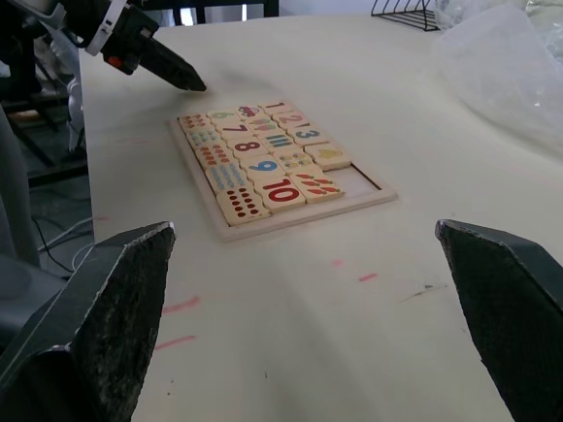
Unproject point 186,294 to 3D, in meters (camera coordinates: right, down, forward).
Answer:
(-0.049, 0.044, 0.197)

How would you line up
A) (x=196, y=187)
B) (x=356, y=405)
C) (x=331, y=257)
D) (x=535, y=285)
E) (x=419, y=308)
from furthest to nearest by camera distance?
(x=196, y=187)
(x=331, y=257)
(x=419, y=308)
(x=356, y=405)
(x=535, y=285)

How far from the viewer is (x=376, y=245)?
0.23m

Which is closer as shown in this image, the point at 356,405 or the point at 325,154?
the point at 356,405

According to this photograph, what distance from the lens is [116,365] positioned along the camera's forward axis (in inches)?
2.58

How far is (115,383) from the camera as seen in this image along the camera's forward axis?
0.213 ft

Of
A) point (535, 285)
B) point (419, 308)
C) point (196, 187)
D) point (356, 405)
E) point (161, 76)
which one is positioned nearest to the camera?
point (535, 285)

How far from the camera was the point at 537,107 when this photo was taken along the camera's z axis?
37.0 centimetres

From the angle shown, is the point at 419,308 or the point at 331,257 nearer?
the point at 419,308

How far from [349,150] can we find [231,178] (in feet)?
0.36

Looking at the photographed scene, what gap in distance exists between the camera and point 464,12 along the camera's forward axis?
616 mm

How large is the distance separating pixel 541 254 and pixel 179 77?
0.41 metres

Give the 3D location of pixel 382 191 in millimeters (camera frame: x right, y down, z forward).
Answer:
(72, -14, 272)

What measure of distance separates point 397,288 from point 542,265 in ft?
0.44

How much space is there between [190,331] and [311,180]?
14.1cm

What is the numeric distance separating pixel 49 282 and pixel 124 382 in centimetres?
41.8

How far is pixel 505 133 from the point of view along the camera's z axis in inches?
13.65

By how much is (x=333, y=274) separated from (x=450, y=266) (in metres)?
0.11

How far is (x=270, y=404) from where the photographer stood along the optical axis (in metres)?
0.15

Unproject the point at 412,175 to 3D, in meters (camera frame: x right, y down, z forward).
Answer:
(0.100, -0.027, 0.293)

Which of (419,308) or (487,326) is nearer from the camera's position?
(487,326)

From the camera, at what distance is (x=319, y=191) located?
26.6cm

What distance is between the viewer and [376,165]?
1.000ft
